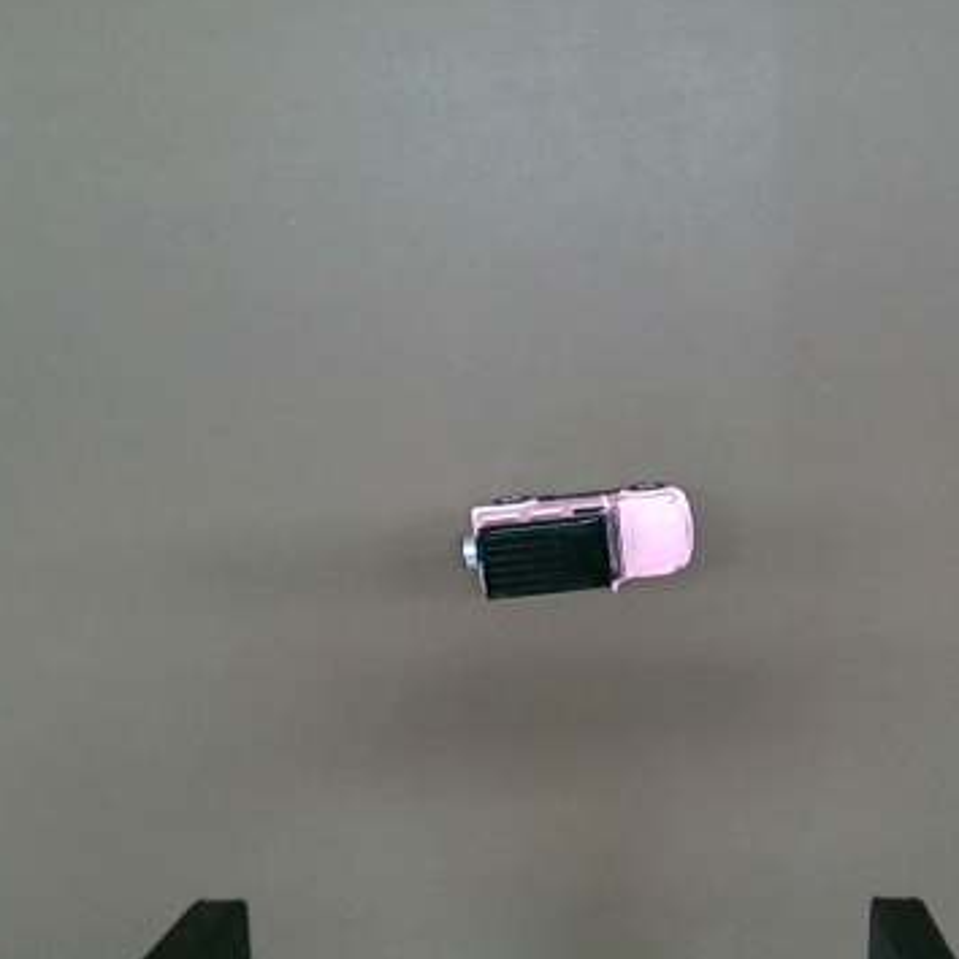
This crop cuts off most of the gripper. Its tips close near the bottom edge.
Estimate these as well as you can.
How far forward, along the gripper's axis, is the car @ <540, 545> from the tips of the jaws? 16.5 in.
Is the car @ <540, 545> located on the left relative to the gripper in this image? Yes.
